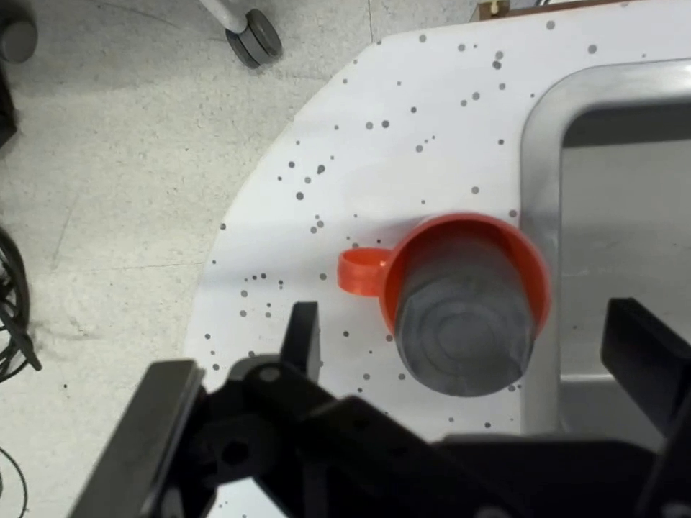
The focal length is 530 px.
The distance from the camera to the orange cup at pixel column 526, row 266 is 18.2 centimeters.
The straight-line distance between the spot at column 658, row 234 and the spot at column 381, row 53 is 17.3 centimeters.
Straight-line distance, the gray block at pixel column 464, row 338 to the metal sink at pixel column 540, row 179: 8.5 centimeters.
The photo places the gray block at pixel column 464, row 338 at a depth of 15.4 centimeters.
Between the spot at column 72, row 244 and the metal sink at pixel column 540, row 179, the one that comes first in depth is the metal sink at pixel column 540, row 179.
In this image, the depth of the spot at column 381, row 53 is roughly 20.3 centimeters.
